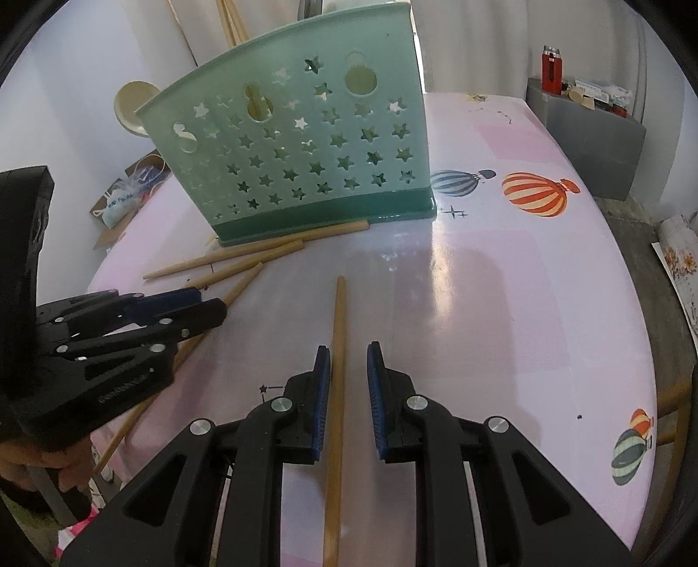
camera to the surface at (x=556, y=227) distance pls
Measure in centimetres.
14.7
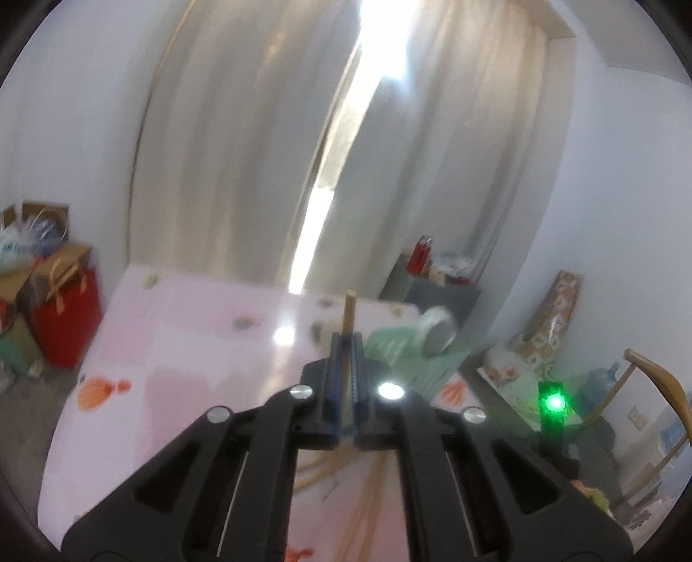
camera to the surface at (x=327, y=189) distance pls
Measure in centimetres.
117.1
